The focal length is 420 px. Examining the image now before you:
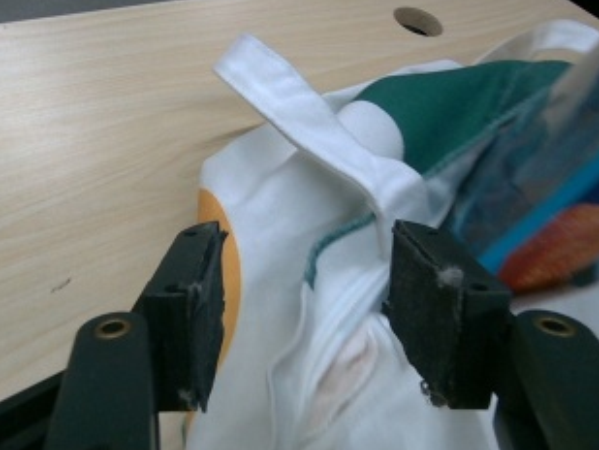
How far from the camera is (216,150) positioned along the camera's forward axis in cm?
24.7

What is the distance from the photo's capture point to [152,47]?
0.943ft

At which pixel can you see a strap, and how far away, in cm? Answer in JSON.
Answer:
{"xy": [301, 99], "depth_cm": 16.6}

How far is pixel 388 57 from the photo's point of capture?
0.35 meters

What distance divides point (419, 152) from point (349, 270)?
0.08 metres

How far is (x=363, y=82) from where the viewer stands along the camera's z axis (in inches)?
12.68

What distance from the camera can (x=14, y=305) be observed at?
171 millimetres

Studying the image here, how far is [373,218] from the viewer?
0.15m

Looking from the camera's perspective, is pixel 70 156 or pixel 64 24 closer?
pixel 70 156

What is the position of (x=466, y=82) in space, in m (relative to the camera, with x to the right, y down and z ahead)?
(0.080, -0.069, 0.207)

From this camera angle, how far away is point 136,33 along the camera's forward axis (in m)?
0.29

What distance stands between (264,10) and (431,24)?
0.17 m

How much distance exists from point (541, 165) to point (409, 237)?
6.9cm

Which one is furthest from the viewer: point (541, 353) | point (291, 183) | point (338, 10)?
point (338, 10)

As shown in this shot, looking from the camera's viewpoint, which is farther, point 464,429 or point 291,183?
point 291,183

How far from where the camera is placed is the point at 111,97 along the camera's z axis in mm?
252

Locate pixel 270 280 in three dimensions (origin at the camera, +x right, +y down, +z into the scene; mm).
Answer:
(-11, 20, 155)

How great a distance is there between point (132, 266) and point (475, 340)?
162 millimetres
